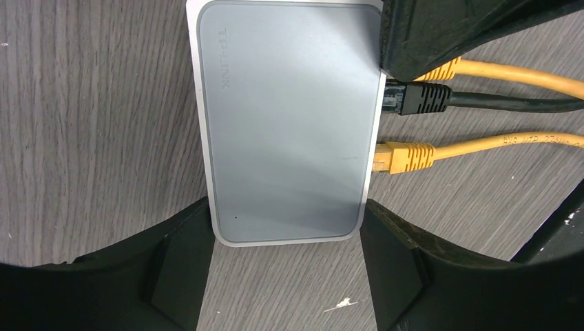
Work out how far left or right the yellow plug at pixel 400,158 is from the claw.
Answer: right: 5.3 centimeters
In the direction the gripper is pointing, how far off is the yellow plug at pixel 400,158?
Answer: 0.8 centimeters
